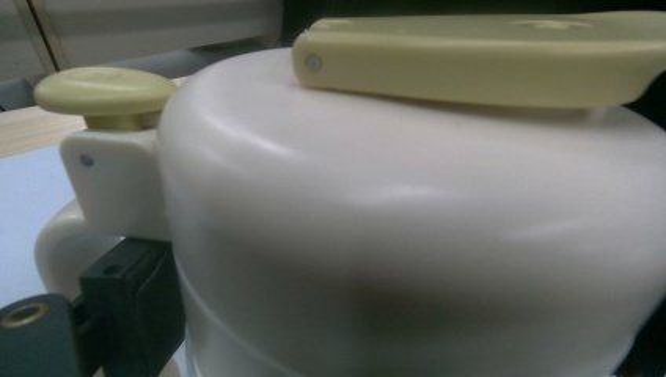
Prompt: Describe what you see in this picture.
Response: A close-up shows a glossy white rounded container with yellowish-green parts on its top and side, with black gripper parts at the lower left.

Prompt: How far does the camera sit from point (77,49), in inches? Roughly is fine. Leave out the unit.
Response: 44

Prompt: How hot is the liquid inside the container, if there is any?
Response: Can't tell from the photo.

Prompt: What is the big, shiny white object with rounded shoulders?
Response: It looks like a jug or thermal pot.

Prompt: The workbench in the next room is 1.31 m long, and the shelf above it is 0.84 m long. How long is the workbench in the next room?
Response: 1.31 m

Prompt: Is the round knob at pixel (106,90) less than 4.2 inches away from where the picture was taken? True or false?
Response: True

